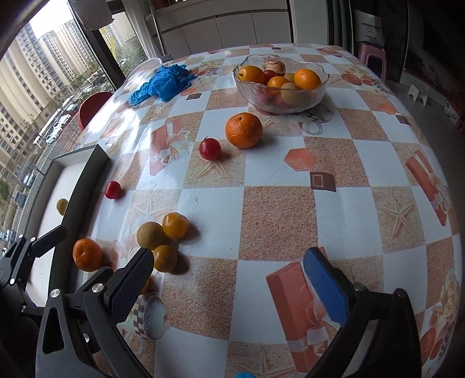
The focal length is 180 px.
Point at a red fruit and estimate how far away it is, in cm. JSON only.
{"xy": [209, 147], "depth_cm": 17.2}
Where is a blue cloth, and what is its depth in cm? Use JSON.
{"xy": [170, 80], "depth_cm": 27.6}
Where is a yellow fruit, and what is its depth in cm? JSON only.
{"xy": [175, 223], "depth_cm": 13.8}
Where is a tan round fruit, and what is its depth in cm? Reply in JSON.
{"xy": [150, 236], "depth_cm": 13.5}
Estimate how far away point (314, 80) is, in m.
0.15
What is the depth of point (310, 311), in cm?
10.2
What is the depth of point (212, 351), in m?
0.10
